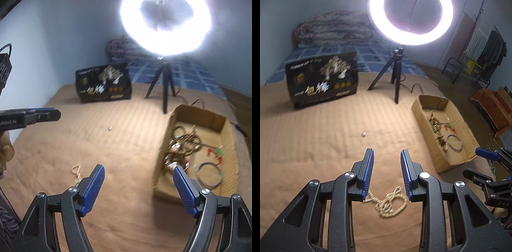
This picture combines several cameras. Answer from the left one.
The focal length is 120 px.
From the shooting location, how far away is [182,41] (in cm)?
25.6

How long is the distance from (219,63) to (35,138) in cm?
195.5

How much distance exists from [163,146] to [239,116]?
1.22m

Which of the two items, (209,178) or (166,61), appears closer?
(209,178)

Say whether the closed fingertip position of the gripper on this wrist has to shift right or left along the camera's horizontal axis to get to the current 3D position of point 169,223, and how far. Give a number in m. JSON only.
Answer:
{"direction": "right", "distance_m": 0.066}

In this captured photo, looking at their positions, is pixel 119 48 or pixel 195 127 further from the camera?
pixel 119 48

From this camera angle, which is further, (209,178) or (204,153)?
(204,153)

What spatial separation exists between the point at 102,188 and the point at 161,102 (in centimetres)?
37.2

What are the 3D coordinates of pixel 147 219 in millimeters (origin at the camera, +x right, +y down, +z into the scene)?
(36, 183, 177)

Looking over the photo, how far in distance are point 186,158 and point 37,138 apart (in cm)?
52.7

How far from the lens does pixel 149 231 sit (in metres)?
0.16

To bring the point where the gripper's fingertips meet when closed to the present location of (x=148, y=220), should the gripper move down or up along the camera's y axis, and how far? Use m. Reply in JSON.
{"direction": "down", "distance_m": 0.138}

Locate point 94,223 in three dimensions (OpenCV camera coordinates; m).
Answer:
(-0.071, 0.199, 0.180)

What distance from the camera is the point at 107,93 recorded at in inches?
18.57

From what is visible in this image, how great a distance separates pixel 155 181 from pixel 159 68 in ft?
1.17

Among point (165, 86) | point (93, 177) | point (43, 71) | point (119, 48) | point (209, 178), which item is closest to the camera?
point (93, 177)

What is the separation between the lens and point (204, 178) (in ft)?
0.68

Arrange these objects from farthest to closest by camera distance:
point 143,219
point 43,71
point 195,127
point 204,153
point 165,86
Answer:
point 43,71 → point 165,86 → point 195,127 → point 204,153 → point 143,219

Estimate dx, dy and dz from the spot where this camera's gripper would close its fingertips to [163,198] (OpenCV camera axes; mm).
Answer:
(61, 102, 79)

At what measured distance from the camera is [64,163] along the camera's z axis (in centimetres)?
29.8

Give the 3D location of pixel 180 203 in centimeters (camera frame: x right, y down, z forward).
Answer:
(11.0, 16.0, 18.7)

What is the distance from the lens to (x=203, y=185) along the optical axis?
0.644ft

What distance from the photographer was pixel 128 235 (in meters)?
0.16

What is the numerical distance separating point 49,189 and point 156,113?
0.42m

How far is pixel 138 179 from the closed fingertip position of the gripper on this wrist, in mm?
140

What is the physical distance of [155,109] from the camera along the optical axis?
1.389 ft

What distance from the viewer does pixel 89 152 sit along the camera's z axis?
0.32 meters
